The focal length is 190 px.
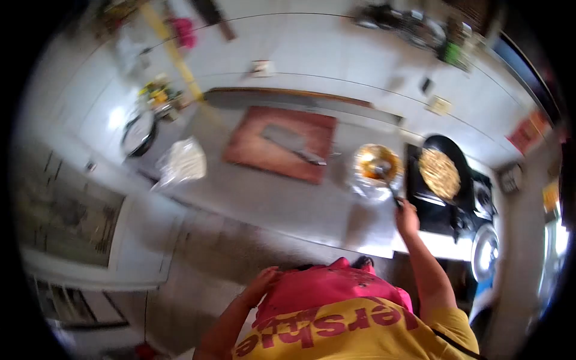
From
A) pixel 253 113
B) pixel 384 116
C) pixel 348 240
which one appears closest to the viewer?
pixel 348 240

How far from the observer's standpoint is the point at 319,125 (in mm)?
745

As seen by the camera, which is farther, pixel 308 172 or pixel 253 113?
pixel 253 113

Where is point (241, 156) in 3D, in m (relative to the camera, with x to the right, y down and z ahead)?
(-0.224, -0.123, 0.774)

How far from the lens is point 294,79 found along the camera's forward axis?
705 mm

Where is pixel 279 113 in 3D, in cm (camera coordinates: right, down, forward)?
(-6.3, -32.2, 79.9)

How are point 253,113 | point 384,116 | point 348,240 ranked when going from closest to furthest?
1. point 348,240
2. point 384,116
3. point 253,113

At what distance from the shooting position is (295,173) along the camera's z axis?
69.6 centimetres

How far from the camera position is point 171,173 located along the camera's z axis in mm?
738

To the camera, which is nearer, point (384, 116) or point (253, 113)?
point (384, 116)

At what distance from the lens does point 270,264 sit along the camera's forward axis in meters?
1.30

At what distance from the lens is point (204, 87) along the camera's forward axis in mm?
827

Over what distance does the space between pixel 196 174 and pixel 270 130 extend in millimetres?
377

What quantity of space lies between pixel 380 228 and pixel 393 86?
22.23 inches

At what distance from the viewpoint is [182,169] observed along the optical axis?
2.411 feet

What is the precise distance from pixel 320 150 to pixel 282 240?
0.79 meters

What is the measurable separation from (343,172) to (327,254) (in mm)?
778

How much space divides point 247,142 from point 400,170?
24.65 inches

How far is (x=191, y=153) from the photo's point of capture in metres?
0.76

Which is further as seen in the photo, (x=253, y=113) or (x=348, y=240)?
(x=253, y=113)

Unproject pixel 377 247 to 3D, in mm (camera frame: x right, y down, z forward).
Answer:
(306, 231, 598)

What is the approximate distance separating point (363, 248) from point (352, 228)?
9.0cm

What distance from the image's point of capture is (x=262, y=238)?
1.27 meters
